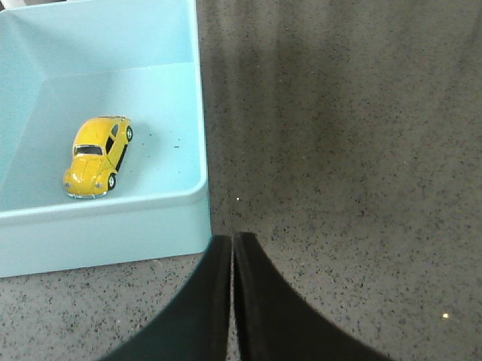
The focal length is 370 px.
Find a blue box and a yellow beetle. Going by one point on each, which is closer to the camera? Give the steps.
Blue box: at (80, 60), depth ~ 49.4 cm
Yellow beetle: at (101, 142), depth ~ 36.9 cm
Depths: 36.9 < 49.4
Closer to the camera: yellow beetle
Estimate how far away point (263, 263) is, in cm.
9.3
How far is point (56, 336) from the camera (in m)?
0.29
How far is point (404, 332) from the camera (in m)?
0.28
